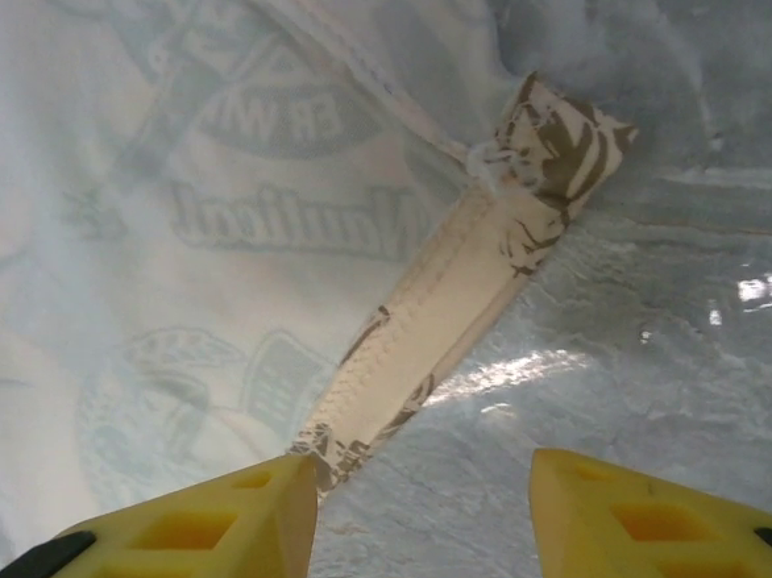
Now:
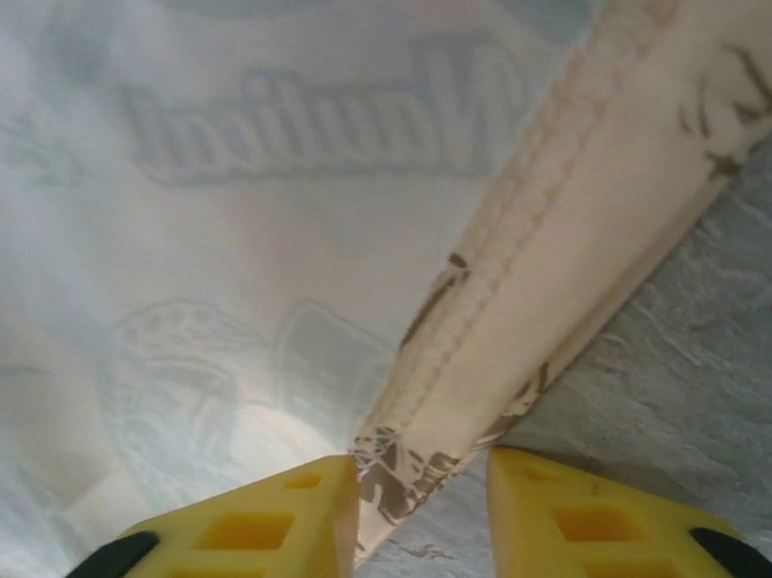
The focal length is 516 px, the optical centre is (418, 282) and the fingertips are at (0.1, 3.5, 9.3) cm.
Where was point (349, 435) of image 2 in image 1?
[295, 430]
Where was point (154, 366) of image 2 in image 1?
[141, 379]
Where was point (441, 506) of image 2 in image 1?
[362, 488]
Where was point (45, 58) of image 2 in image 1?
[126, 157]
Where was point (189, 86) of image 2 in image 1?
[221, 188]
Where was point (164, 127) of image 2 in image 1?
[198, 210]
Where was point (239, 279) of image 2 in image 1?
[230, 314]
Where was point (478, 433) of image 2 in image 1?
[385, 425]
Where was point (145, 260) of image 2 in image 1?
[158, 296]
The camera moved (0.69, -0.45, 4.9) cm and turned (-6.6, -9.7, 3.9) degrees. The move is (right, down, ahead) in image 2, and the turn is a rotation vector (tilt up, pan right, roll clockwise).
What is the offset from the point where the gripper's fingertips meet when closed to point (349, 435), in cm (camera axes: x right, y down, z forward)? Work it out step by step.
Same point in image 1: (295, 430)
Lens distortion: small
Without the rotation = (295, 430) rotated by (6.6, 9.7, -3.9) degrees = (394, 369)
Shift in y = 369 - 435 = -66 px
Pixels from centre = 369 - 282 = 87 px
Depth = (focal length * move down - pixels from centre * move ahead) / shift = (516 * (-0.45) - 87 * 4.9) / (-66) = (-232.2 - 426.3) / (-66) = -658.5 / (-66) = 10.0 cm
Right of the camera = (x - centre x) * depth / focal length = (349 - 418) * 10.0 / 516 = -1.3 cm
Down from the camera = (y - centre y) * depth / focal length = (435 - 282) * 10.0 / 516 = 3.0 cm
From the fingertips = (right, down, depth) - fingertips = (-1.3, 3.0, 10.0) - (0.1, 3.5, 9.3) = (-1.4, -0.5, 0.7) cm
If I closed now, would that point be between the fingertips? maybe
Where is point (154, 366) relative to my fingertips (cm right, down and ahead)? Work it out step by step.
Same point in image 1: (141, 379)
Lens distortion: small
Without the rotation = (141, 379) rotated by (6.6, 9.7, -3.9) degrees = (253, 328)
Shift in x = 253 - 154 = 99 px
Pixels from centre = 253 - 418 = -165 px
Depth = (focal length * move right - pixels from centre * move ahead) / shift = (516 * 0.69 - (-165) * 4.9) / 99 = (356.04 - (-808.5)) / 99 = 1164.54 / 99 = 11.8 cm
Right of the camera = (x - centre x) * depth / focal length = (154 - 418) * 11.8 / 516 = -6.0 cm
Down from the camera = (y - centre y) * depth / focal length = (366 - 282) * 11.8 / 516 = 1.9 cm
From the fingertips = (right, down, depth) - fingertips = (-6.0, 1.9, 11.8) - (0.1, 3.5, 9.3) = (-6.1, -1.6, 2.5) cm
If I closed now, would that point be between the fingertips? no
